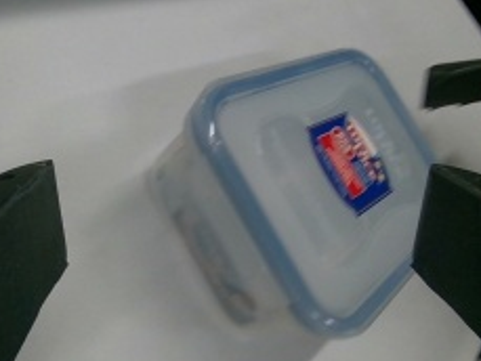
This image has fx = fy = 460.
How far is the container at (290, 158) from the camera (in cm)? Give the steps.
Real size ≈ 9.2 cm
Edge pixels: (232, 75), (378, 313)
Size in the image = √((378 - 232)² + (313 - 75)²) = 279 px
Distance from the camera = focal length · real size / size in the image = 460 · 9.2 / 279 = 15.2 cm
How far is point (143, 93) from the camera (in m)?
0.20
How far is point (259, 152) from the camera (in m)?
0.15
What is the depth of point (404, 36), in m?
0.37
